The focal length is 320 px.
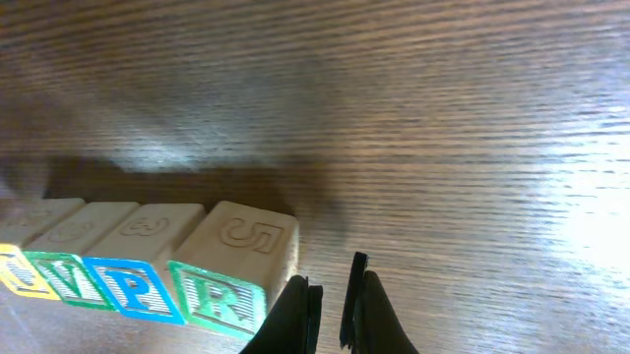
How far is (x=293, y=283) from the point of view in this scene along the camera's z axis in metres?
0.082

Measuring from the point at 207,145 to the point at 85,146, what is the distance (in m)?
0.056

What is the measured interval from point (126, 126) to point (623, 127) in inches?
5.55

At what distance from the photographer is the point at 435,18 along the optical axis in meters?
0.070

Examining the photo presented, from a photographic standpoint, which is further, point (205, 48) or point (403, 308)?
point (403, 308)

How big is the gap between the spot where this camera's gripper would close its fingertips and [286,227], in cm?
2.2

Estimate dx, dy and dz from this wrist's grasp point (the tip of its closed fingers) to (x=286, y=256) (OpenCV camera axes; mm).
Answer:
(-8, -9, 7)

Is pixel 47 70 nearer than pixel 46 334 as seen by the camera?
Yes

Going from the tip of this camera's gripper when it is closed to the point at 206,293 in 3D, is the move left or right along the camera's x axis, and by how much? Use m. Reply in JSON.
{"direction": "left", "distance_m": 0.032}

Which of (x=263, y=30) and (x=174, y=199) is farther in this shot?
(x=174, y=199)

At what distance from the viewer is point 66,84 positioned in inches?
4.29

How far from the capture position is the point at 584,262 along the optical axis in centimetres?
9.0

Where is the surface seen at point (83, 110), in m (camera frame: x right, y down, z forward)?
(-0.082, -0.023, 0.113)

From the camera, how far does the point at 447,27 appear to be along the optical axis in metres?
0.070

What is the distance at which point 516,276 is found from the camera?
0.099 metres

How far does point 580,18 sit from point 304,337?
3.45 inches

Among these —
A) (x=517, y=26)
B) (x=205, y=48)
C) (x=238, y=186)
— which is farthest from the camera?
(x=238, y=186)

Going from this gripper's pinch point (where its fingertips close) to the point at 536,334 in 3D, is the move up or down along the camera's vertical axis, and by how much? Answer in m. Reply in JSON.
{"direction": "down", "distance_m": 0.020}

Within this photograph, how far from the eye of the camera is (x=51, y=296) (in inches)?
5.08

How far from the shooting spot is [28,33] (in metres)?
0.103

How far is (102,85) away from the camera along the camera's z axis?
0.105 metres

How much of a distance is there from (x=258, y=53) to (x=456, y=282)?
0.313ft

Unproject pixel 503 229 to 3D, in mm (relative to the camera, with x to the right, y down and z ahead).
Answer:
(55, 16, 92)

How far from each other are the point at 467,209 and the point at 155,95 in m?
0.102

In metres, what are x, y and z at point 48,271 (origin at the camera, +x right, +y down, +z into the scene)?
(-0.098, 0.036, 0.117)

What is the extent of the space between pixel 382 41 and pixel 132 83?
3.08 inches

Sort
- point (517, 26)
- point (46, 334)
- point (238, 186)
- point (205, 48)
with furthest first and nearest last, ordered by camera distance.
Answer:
point (46, 334)
point (238, 186)
point (205, 48)
point (517, 26)
